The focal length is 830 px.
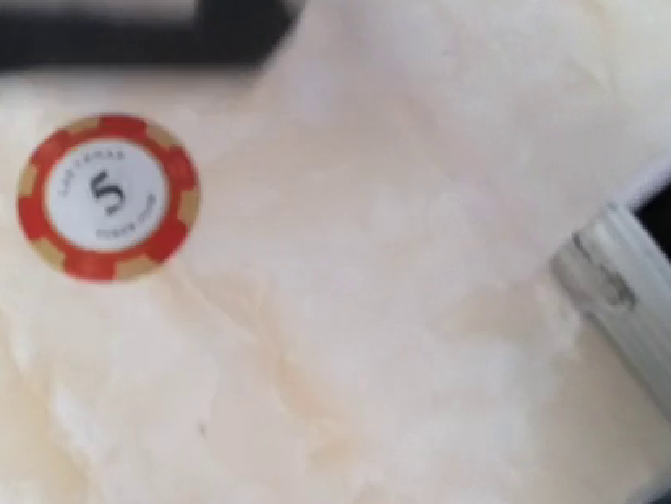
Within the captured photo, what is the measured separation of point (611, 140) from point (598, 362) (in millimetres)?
58

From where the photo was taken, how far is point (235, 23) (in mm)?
113

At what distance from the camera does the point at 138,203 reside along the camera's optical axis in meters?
0.179

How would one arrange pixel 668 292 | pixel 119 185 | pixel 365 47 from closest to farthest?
pixel 668 292, pixel 119 185, pixel 365 47

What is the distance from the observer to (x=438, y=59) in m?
0.205

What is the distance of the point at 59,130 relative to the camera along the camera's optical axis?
182 mm

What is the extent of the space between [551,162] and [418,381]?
0.065m

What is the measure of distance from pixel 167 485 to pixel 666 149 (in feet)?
0.483

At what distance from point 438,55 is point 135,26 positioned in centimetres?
11.5

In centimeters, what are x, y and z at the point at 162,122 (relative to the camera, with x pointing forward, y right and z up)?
(18.7, -4.0, 3.0)

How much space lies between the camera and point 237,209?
0.597 feet

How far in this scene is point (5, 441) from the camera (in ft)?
0.512

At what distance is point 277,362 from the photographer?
0.171 meters

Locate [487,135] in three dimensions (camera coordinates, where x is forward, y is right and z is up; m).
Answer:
(0.199, 0.037, 0.028)

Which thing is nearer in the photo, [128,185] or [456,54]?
[128,185]

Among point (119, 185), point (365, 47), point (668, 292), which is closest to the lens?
point (668, 292)

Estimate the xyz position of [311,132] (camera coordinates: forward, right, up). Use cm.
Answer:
(19.2, -0.5, 2.8)

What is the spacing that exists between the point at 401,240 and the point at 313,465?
54mm

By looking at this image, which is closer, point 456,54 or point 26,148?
point 26,148

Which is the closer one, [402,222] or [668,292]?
[668,292]

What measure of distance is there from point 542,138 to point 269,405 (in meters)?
0.094

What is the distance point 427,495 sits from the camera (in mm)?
166

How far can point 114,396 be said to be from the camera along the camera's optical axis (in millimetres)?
163
